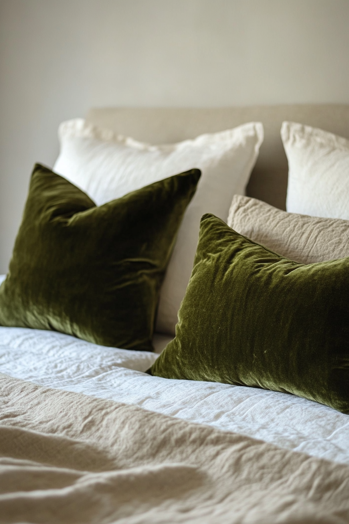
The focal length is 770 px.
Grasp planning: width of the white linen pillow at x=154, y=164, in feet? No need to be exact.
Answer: 2
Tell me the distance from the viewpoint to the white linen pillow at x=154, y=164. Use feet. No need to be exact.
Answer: 8
